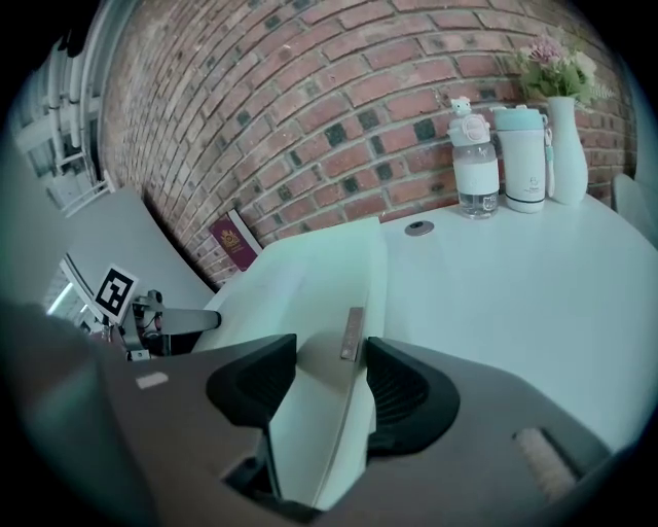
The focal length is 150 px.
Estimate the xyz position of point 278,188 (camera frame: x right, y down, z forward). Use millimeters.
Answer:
(-149, -194, 390)

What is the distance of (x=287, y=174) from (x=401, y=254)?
331 mm

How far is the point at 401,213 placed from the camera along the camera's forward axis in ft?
1.16

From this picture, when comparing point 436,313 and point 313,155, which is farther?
point 313,155

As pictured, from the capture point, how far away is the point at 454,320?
132 millimetres

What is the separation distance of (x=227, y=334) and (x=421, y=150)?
1.426 feet

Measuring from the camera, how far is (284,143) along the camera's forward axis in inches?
12.22

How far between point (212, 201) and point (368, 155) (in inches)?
21.40

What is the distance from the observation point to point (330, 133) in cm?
28.0

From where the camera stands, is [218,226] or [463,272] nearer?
[463,272]

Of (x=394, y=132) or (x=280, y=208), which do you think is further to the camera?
(x=280, y=208)

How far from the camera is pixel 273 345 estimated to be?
0.252 ft

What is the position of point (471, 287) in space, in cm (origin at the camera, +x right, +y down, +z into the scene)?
(16.4, 3.3, 14.5)

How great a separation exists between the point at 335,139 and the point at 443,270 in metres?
0.33

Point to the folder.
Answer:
[320, 310]

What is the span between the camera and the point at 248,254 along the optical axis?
0.52 meters

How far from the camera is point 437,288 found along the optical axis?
17.0 cm

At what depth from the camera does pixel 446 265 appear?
188mm
